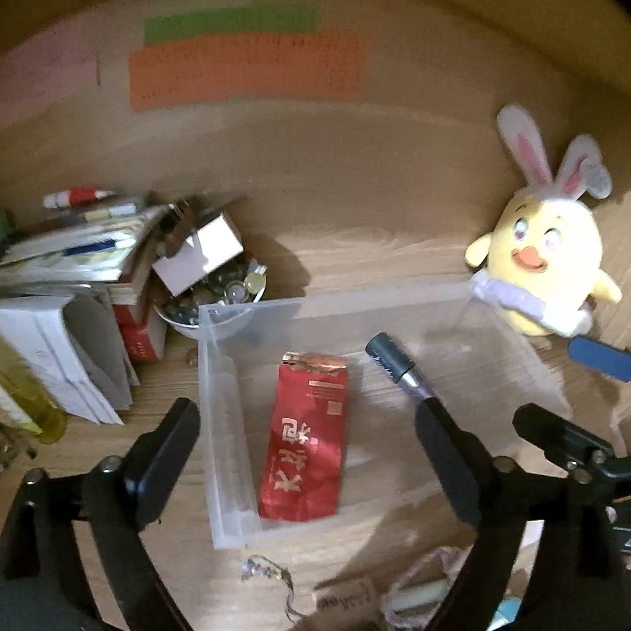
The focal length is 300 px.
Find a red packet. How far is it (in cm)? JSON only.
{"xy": [301, 481], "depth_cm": 19.4}
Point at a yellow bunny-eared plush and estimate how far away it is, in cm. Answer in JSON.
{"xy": [543, 246], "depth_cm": 25.0}
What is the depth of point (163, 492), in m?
0.066
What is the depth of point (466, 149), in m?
0.274
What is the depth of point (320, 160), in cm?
26.6
